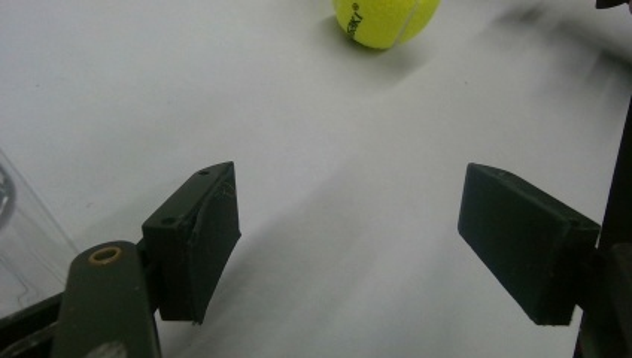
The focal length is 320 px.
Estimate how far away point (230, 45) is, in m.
0.182
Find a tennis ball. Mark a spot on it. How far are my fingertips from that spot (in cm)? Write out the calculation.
Where the fingertips would meet: at (345, 197), depth ~ 11.2 cm
Tennis ball: at (380, 23), depth ~ 18.1 cm
Ahead = object depth - fingertip depth = 18.1 - 11.2 = 6.9 cm
Right of the fingertips ~ 2.7 cm
Down from the fingertips ~ -9.4 cm
Total distance = sqrt(ahead**2 + right**2 + down**2) = sqrt(6.9**2 + 2.7**2 + (-9.4)**2) = 12.0 cm
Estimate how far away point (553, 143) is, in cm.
21.4
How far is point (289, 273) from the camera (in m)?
0.126
